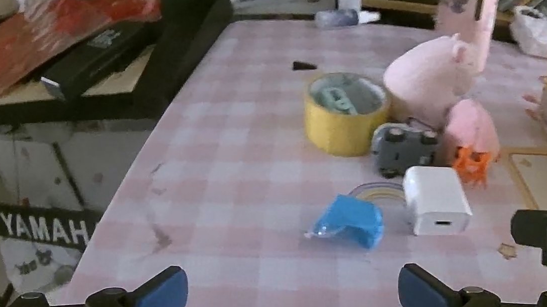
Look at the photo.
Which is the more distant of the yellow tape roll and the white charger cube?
the yellow tape roll
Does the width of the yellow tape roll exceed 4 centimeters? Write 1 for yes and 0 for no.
1
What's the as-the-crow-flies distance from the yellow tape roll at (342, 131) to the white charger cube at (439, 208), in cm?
11.5 centimeters
